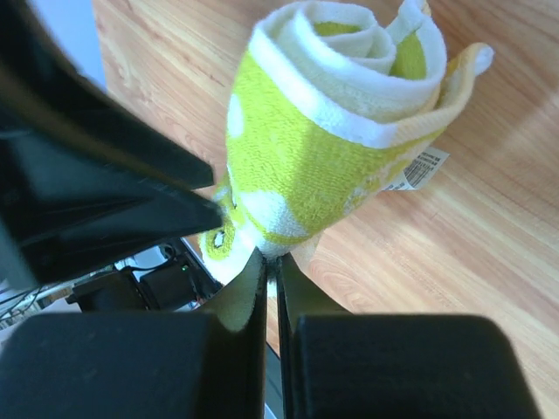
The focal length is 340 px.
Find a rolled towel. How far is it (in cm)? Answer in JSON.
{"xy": [323, 148], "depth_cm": 9.4}
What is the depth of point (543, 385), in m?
0.154
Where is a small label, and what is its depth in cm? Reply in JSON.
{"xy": [424, 166], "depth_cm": 15.5}
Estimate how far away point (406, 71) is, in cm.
10.8
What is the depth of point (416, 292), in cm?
19.1
